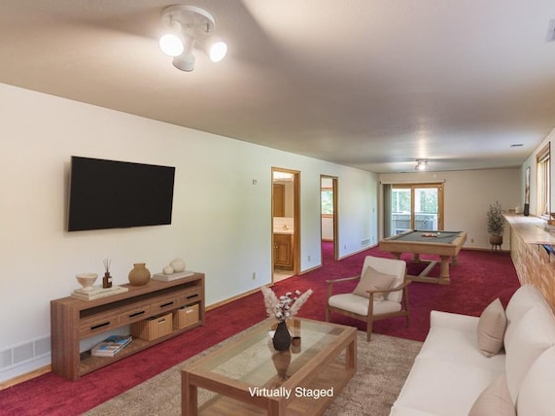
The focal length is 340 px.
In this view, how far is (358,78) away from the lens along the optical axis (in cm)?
250

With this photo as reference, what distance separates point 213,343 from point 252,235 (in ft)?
7.18

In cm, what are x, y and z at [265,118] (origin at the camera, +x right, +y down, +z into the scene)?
(-12, -99, 375)

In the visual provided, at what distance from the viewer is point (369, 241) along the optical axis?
34.3 feet

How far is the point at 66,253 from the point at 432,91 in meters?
3.55

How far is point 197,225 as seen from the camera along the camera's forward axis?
4.55 m

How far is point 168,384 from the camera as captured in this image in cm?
278

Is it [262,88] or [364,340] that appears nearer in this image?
[262,88]

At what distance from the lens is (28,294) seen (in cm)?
298

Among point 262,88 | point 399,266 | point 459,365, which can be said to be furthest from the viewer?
point 399,266

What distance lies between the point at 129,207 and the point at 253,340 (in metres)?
1.95

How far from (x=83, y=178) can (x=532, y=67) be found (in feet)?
12.2

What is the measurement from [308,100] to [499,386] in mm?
2490

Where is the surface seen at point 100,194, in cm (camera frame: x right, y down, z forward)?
(-170, -13, 335)

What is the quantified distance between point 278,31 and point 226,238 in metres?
3.57

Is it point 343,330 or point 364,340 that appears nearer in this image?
point 343,330

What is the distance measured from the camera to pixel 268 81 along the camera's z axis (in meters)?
2.59

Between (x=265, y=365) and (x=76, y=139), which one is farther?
(x=76, y=139)

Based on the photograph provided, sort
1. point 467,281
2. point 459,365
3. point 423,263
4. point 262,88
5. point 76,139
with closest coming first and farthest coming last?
point 459,365
point 262,88
point 76,139
point 467,281
point 423,263

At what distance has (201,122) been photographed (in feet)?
13.4

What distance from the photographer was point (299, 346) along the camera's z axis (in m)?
2.62

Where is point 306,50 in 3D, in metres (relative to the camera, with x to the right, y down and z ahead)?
(0.18, -0.96, 2.06)

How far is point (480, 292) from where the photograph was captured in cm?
529
